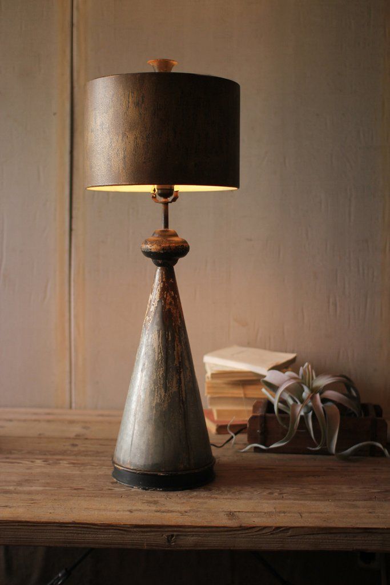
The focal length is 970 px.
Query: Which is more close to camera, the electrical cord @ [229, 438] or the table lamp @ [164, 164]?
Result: the table lamp
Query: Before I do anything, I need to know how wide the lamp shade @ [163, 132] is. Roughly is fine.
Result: 1 foot
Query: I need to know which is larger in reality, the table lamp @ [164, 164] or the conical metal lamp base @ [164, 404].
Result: the table lamp
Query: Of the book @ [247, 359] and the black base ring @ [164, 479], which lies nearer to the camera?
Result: the black base ring
